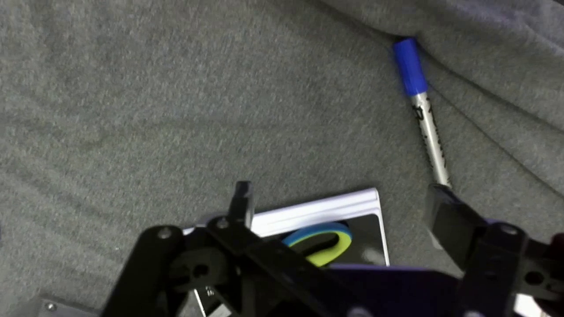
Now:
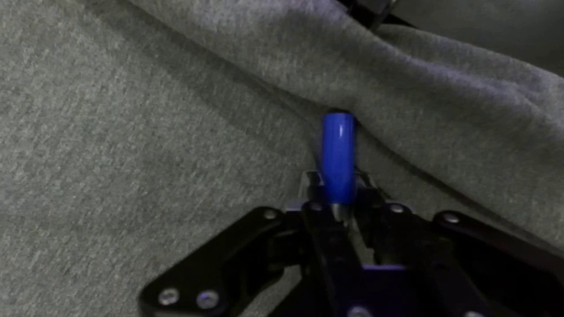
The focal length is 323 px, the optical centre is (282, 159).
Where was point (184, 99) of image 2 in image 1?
[301, 35]
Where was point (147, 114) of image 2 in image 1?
[276, 48]
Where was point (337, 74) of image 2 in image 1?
[410, 16]
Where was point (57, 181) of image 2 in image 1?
[224, 97]
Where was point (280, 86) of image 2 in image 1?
[374, 26]
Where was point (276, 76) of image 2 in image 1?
[373, 20]
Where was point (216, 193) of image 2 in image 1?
[324, 96]
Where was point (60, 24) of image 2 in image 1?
out of view
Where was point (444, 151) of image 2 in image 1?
[471, 60]
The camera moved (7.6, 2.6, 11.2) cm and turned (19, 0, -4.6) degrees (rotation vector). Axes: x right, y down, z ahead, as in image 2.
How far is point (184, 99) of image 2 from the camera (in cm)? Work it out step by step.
Same point in image 1: (301, 35)
Lens distortion: small
Corrected for the turn = (301, 35) rotated by (-19, 0, 4.6) degrees = (305, 149)
Shift in x = 305 - 184 = 121 px
Pixels from centre = 305 - 282 = 23 px
Depth = (focal length × move right - pixels from centre × move ahead) / shift = (323 × 7.6 - 23 × 11.2) / 121 = (2454.8 - 257.6) / 121 = 2197.2 / 121 = 18.2 cm
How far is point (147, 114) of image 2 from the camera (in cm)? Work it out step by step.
Same point in image 1: (276, 48)
Lens distortion: small
Corrected for the turn = (276, 48) rotated by (-19, 0, 4.6) degrees = (281, 159)
Shift in x = 281 - 147 = 134 px
Pixels from centre = 281 - 282 = -1 px
Depth = (focal length × move right - pixels from centre × move ahead) / shift = (323 × 7.6 - (-1) × 11.2) / 134 = (2454.8 - (-11.2)) / 134 = 2466 / 134 = 18.4 cm
